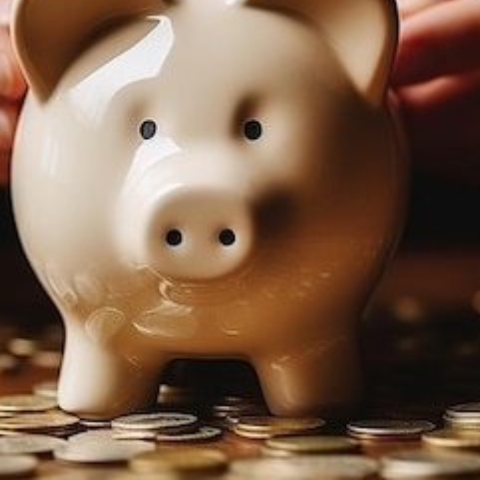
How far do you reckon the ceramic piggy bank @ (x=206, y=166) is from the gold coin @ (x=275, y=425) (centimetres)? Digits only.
7
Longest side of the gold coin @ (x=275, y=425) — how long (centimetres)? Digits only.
2
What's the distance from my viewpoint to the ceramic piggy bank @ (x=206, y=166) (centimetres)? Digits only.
53
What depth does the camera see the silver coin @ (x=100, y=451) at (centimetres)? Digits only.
53
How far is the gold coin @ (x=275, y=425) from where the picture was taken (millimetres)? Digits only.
559
